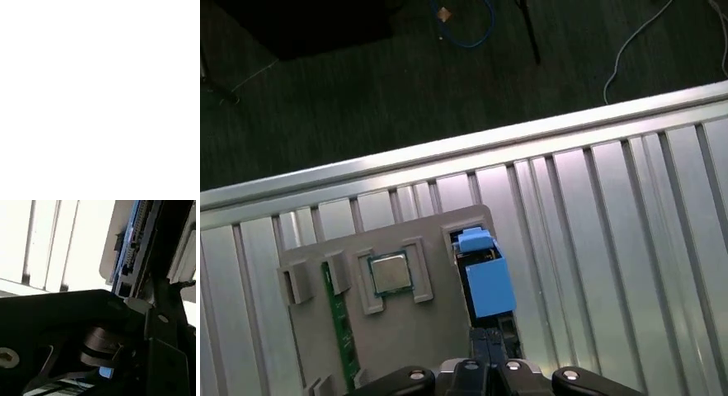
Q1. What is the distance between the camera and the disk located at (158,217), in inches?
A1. It's roughly 5.6 in from the lens.

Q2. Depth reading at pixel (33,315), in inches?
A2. It's roughly 3.8 in from the lens.

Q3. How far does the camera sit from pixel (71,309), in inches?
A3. The camera is 4.1 in from pixel (71,309).

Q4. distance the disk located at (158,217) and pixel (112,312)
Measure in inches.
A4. The distance is about 2.2 in.

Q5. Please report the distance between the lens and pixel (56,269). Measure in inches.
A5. The camera is 13.1 in from pixel (56,269).

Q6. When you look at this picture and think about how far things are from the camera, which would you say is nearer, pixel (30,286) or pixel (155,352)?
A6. Closer: pixel (155,352)

